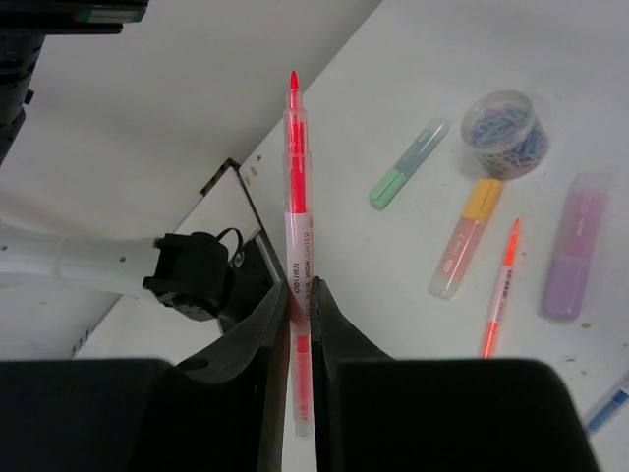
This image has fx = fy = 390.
- Which has more distance from the camera: the surface at [427, 250] or the surface at [521, 320]?
- The surface at [427, 250].
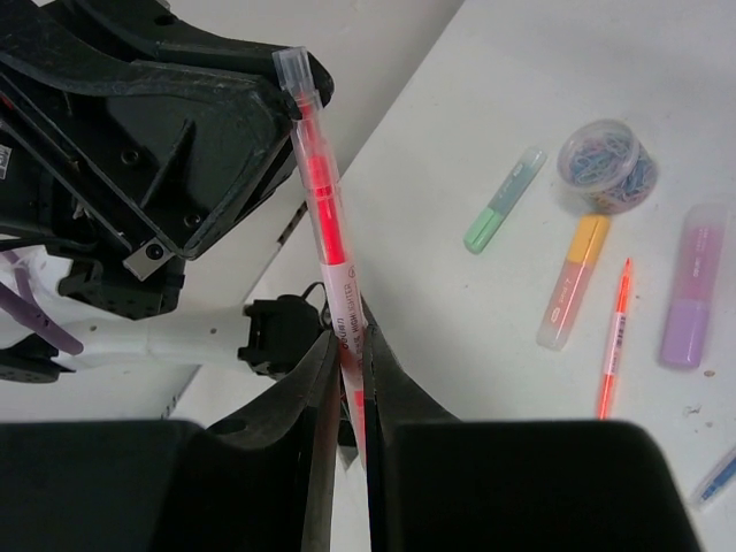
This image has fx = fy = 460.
- Which has more distance from the camera: the surface at [416, 373] or the surface at [668, 303]?
- The surface at [416, 373].
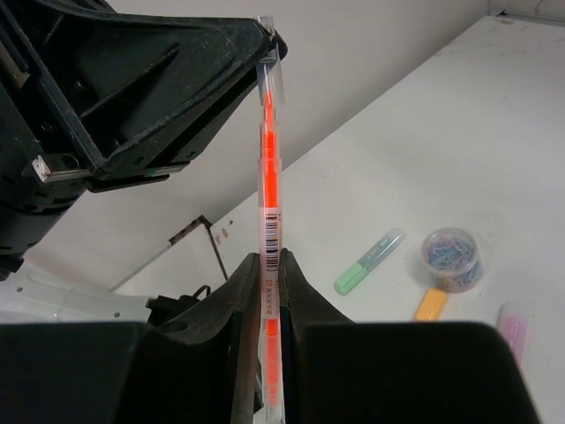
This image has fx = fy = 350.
- Which has more distance from the camera: the surface at [113, 48] or the surface at [131, 265]?
- The surface at [131, 265].
